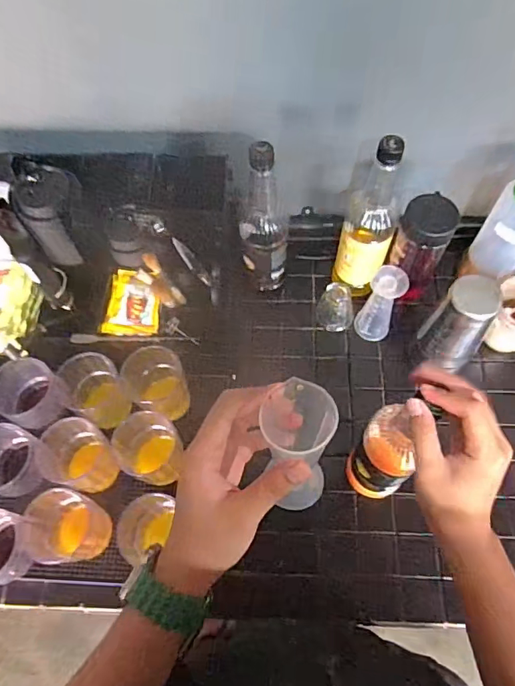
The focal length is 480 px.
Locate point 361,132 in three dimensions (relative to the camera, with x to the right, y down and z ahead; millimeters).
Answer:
(158, -320, 728)

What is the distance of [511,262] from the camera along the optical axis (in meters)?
0.74

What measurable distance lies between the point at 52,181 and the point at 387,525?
636 mm

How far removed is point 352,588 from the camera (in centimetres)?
61.0

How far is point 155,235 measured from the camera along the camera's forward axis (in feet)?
2.33

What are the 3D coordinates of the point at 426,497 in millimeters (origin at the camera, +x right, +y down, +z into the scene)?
(141, 129, 401)

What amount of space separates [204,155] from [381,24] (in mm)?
295

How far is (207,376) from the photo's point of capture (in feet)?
2.42

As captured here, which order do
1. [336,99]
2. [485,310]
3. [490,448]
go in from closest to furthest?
1. [490,448]
2. [485,310]
3. [336,99]

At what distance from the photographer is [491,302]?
22.44 inches

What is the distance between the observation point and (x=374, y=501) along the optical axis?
0.65 m

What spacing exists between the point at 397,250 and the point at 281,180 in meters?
0.23

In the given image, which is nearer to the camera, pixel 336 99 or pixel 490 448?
pixel 490 448

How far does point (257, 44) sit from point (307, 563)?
72.9 centimetres

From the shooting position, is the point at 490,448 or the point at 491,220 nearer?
the point at 490,448

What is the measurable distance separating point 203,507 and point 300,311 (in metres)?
0.50

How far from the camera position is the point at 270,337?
30.64 inches

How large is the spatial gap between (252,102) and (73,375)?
0.49m

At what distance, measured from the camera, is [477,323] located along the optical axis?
0.59 m

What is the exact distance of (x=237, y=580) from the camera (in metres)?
0.61

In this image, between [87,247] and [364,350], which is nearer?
[87,247]

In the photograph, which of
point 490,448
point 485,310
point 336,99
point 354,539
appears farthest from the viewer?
point 336,99

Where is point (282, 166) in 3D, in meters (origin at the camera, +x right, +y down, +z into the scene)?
(0.040, -0.283, 0.768)
